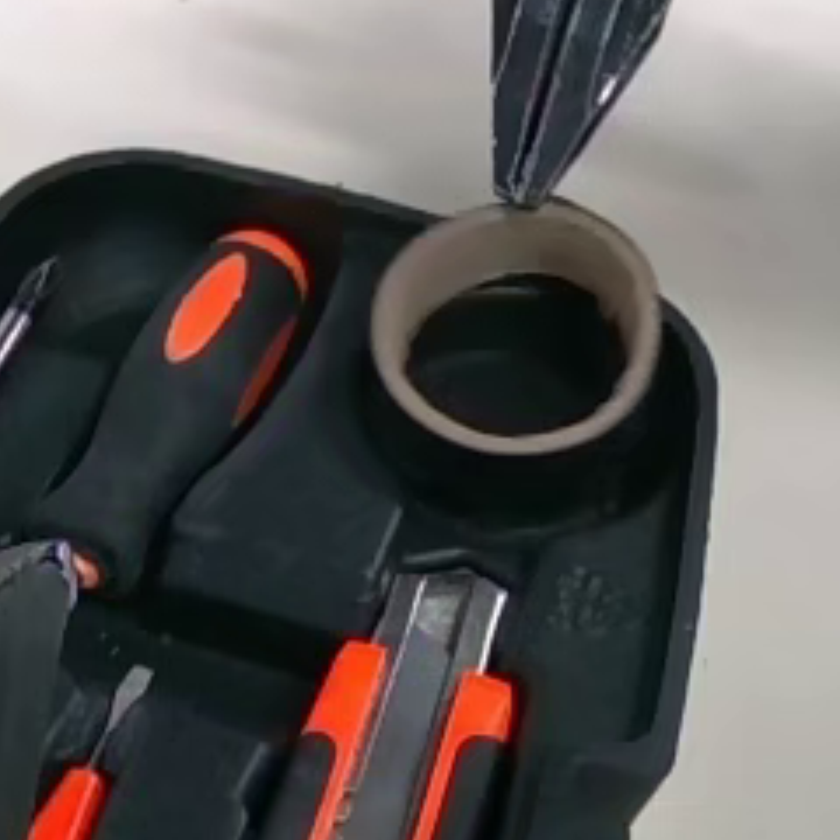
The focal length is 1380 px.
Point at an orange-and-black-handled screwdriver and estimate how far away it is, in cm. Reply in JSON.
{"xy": [197, 369], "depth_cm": 24.1}
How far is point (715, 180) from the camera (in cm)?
32.6
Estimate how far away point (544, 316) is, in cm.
25.9
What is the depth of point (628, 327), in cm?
24.6
